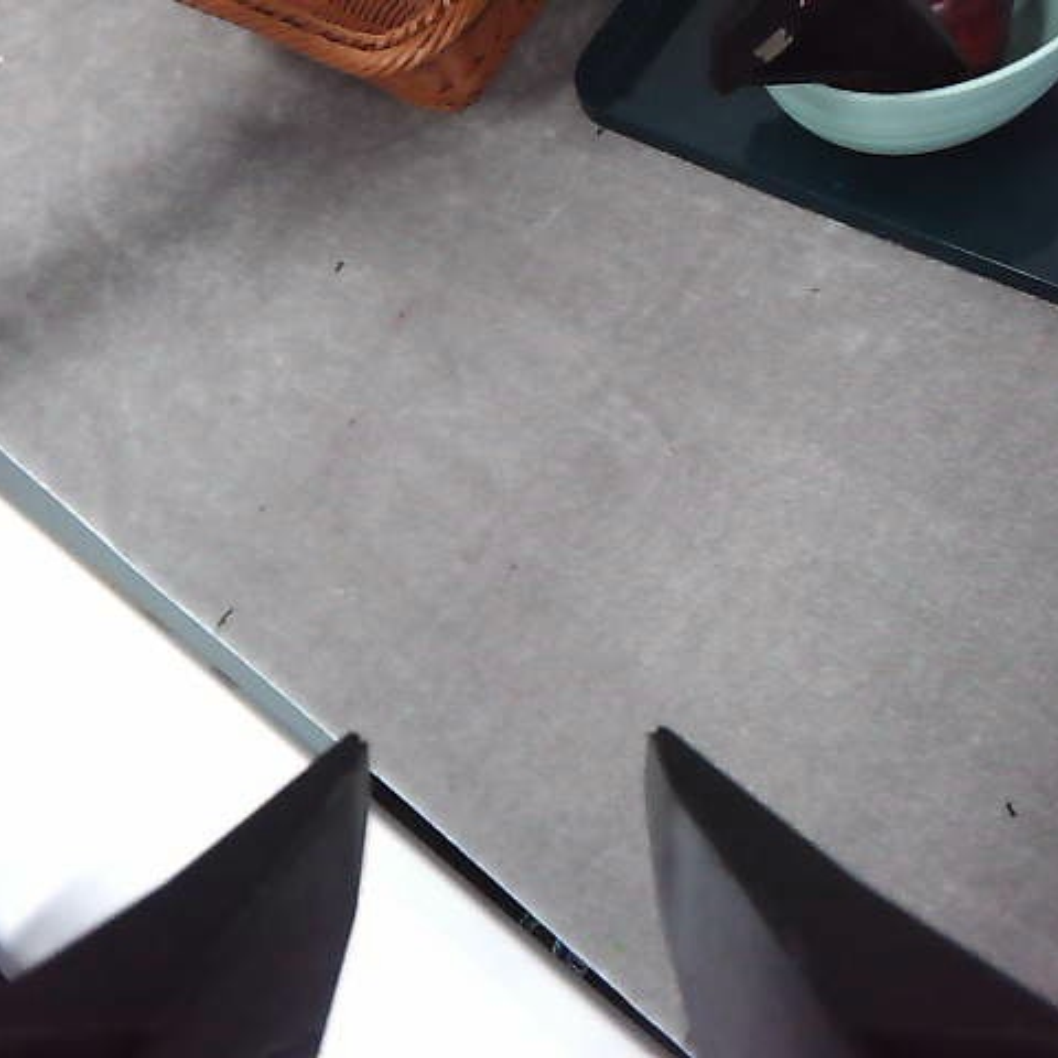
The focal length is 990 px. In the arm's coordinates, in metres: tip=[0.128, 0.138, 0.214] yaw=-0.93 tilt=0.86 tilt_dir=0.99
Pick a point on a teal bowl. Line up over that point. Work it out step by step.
Teal bowl: at (904, 122)
Spot straight below the gripper: (748, 889)
Offset right in the picture ≈ 0.075 m
Offset up in the picture ≈ 0.216 m
Picture right, in the arm's axes = (cos(yaw), sin(yaw)) = (cos(-0.93), sin(-0.93)) = (0.598, -0.802)
Picture up, in the arm's axes = (-sin(yaw), cos(yaw)) = (0.802, 0.598)
Move = offset right × picture right + offset up × picture up = 0.075 × (0.598, -0.802) + 0.216 × (0.802, 0.598) = (0.218, 0.069) m
Target = tip + move = (0.128, 0.138) + (0.218, 0.069) = (0.346, 0.207) m
Distance to move = √(0.218² + 0.069²) = 0.229 m
Lined up already (within 0.02 m)? 0.229 ≥ 0.02, so no
